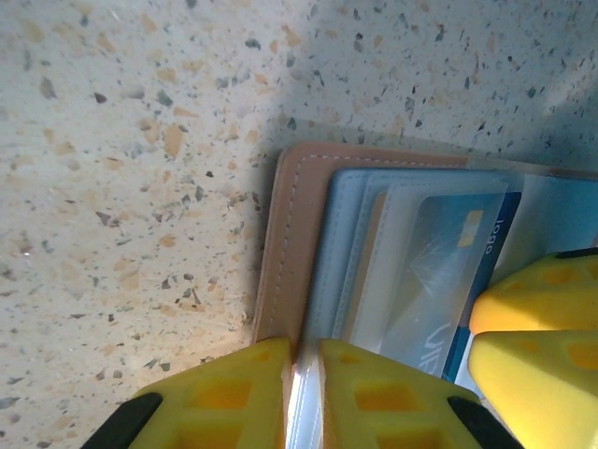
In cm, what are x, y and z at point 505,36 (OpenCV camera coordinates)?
(5.6, -5.1, 9.8)

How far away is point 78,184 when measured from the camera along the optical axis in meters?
0.06

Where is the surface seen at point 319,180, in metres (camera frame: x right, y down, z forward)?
(0.004, -0.009, 0.077)

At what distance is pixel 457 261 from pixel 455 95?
4.7cm

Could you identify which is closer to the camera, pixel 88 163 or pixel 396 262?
pixel 88 163

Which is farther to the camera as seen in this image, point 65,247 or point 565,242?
point 565,242

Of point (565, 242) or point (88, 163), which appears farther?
point (565, 242)

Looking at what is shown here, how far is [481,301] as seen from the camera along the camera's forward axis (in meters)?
0.12

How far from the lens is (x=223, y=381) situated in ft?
0.23

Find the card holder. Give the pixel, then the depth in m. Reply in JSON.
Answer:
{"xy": [294, 234], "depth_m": 0.080}

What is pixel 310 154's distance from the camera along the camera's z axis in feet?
0.25

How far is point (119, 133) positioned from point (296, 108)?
3.5 centimetres

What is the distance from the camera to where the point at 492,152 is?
0.371 feet

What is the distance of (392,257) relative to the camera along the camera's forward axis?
0.09 meters

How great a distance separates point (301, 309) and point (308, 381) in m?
0.02

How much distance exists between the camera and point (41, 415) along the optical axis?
0.07m

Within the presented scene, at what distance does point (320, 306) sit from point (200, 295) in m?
0.03

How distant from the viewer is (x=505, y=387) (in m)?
0.10
